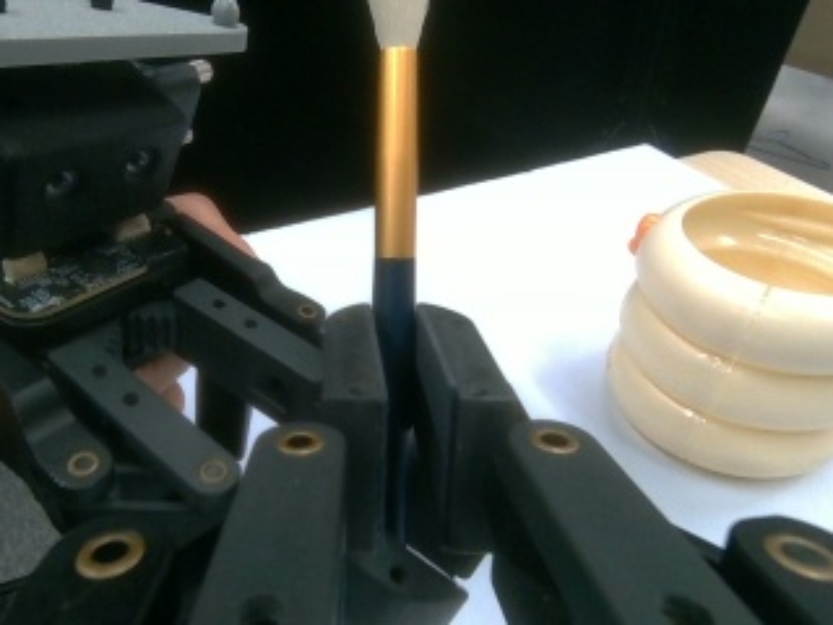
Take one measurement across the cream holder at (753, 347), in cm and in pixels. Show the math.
Real size ≈ 12.3 cm
Opposite edges: (751, 194), (751, 475)
Apparent size = 475 − 194 = 281 px
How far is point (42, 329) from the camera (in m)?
0.12
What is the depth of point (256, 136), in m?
0.83
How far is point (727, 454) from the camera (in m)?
0.24
